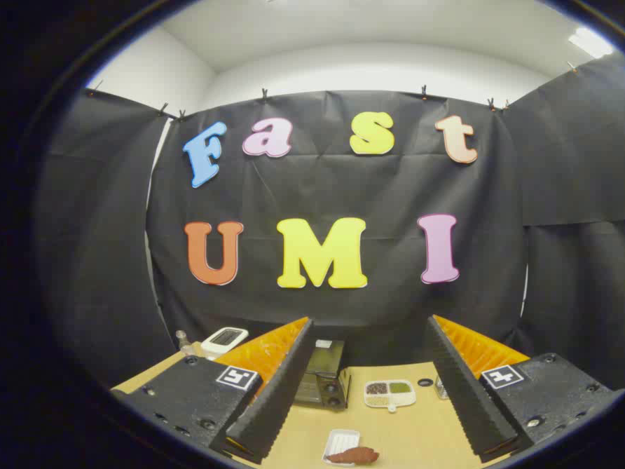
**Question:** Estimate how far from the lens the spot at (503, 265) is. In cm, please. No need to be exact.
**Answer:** 66 cm

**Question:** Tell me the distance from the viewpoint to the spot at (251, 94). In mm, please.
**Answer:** 1010 mm

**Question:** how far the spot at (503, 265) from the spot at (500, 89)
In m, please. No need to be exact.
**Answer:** 1.18 m

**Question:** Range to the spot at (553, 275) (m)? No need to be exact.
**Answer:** 0.46 m

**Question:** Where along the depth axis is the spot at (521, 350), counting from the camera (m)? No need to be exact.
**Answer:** 0.53 m

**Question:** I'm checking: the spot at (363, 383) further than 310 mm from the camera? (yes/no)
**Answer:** yes

